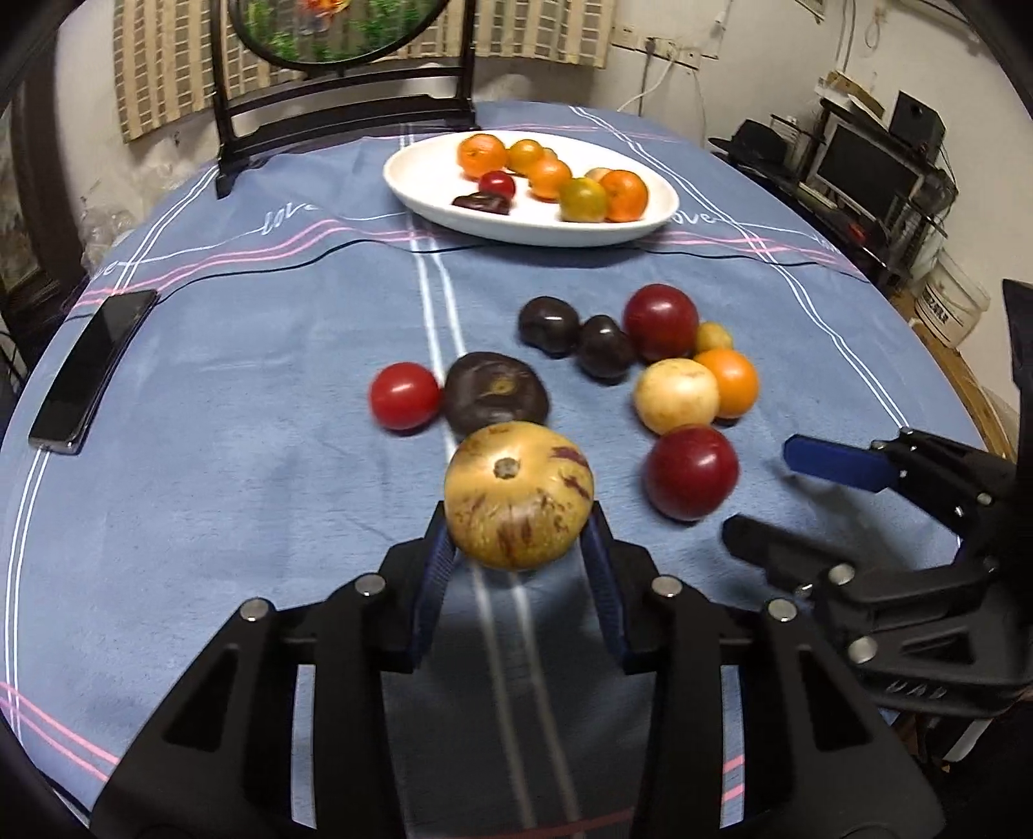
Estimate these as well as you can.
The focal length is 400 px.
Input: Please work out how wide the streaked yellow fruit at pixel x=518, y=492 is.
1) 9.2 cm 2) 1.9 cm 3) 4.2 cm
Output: 3) 4.2 cm
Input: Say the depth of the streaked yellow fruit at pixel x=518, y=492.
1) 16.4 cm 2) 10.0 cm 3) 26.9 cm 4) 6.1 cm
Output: 2) 10.0 cm
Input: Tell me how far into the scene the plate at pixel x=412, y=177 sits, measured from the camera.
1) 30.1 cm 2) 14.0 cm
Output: 1) 30.1 cm
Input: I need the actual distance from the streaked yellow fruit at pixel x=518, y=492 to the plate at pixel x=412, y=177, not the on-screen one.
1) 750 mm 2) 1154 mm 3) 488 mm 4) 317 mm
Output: 4) 317 mm
